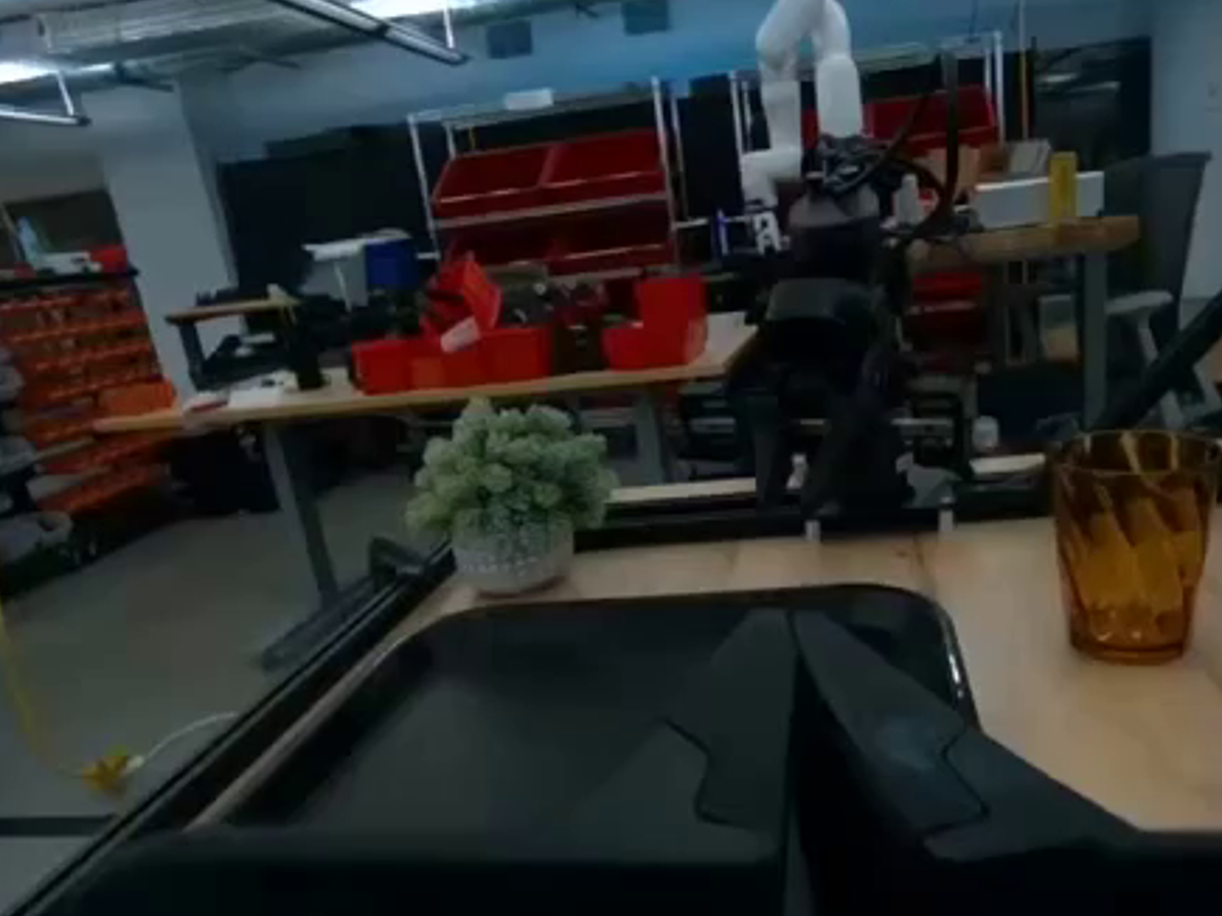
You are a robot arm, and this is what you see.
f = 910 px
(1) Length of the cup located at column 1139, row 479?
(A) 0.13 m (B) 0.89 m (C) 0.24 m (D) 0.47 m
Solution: (A) 0.13 m
